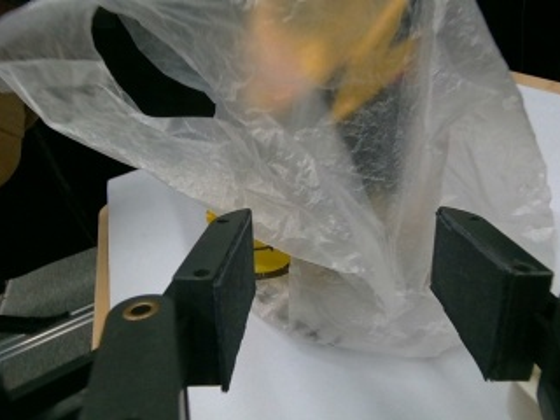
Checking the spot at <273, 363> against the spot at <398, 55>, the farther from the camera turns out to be the spot at <273, 363>.
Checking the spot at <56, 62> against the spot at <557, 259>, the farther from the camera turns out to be the spot at <557, 259>.
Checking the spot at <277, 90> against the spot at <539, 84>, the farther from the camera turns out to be the spot at <539, 84>.
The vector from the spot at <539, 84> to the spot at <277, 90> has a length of 46.2 cm.
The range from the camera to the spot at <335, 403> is 20.3 cm.
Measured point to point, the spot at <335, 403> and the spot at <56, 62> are 22.7 cm apart.
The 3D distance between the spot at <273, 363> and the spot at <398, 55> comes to 18.6 cm.
